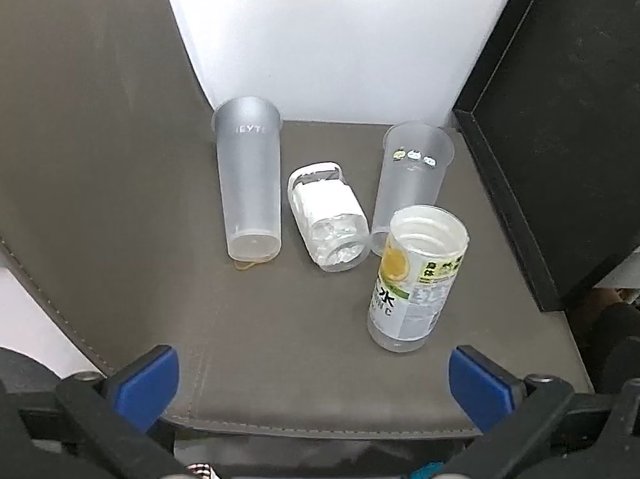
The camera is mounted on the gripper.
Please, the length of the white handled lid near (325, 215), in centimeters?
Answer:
11.2 centimeters.
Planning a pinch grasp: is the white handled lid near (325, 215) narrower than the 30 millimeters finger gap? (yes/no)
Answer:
No.
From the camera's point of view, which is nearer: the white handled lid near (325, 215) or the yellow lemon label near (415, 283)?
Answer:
The yellow lemon label.
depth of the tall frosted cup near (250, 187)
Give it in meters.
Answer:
0.454 meters.
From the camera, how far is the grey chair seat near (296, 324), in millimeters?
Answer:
415 millimeters.
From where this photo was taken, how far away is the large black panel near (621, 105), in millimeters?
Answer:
375 millimeters.
